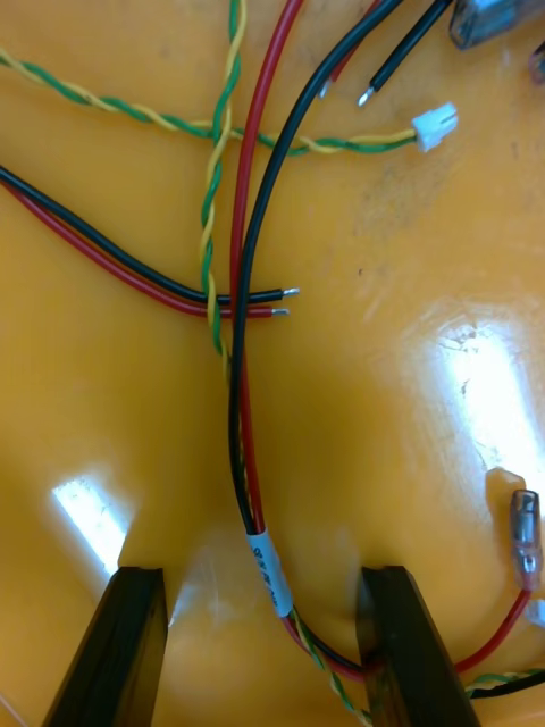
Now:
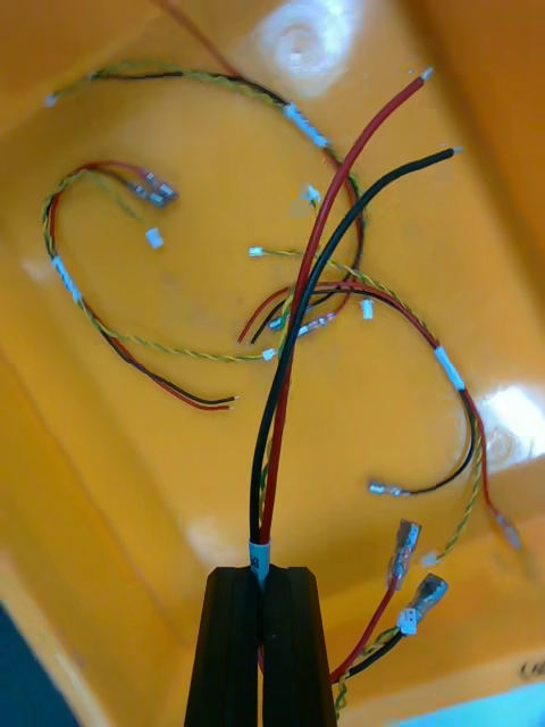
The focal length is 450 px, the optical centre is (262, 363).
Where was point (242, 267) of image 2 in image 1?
out of view
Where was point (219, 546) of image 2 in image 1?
[192, 646]
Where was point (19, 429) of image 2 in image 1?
out of view
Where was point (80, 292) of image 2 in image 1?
out of view
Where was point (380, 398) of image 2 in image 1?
out of view
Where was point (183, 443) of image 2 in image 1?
[111, 405]
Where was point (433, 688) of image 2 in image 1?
out of view
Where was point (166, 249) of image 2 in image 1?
out of view
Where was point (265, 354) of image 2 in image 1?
[420, 132]
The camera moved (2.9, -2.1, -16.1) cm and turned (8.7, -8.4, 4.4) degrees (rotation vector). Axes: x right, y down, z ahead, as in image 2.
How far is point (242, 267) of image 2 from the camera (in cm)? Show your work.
In image 1: out of view, so can't triangulate
Depth ~ 22.1 cm
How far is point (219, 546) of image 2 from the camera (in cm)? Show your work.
In image 1: (192, 646)
Lens distortion: small
Without the rotation = (192, 646) rotated by (-8.7, 8.4, -4.4) degrees = (281, 752)
Disparity in y = 752 - 546 = 206 px
Pixels from centre = 752 - 363 = 389 px
Depth = (focal length * move down - pixels from centre * move ahead) / disparity = (450 * (-2.1) - 389 * (-16.1)) / 206 = (-945 - (-6262.9)) / 206 = 5317.9 / 206 = 25.8 cm
